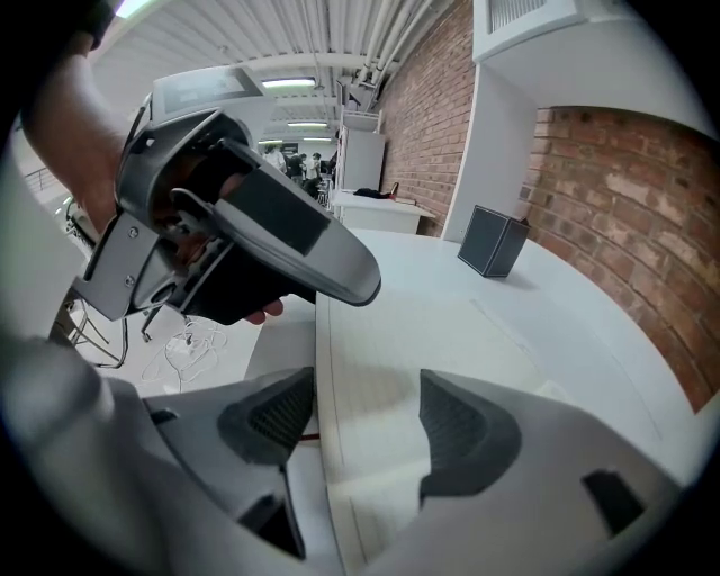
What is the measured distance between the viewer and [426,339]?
0.509 feet

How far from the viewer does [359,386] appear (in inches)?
4.31

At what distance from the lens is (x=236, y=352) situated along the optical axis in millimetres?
828

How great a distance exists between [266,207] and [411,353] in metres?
0.147

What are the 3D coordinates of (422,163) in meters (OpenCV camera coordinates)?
(0.460, -0.971, 1.106)

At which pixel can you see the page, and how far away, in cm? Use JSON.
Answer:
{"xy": [416, 327], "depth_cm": 16.7}

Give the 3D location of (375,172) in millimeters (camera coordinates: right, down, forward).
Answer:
(168, -1617, 2096)

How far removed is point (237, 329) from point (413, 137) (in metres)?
2.089

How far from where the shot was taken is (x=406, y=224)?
0.986m

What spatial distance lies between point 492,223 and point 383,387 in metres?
0.324

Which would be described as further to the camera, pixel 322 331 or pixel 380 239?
pixel 380 239

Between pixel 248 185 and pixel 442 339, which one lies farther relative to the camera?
pixel 442 339

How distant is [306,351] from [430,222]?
3.807ft

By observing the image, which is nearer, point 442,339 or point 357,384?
point 357,384

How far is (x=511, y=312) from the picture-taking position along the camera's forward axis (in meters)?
0.207

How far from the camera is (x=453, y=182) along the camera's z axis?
784 millimetres

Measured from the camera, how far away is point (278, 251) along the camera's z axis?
7.2cm

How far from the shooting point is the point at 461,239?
45.2 cm
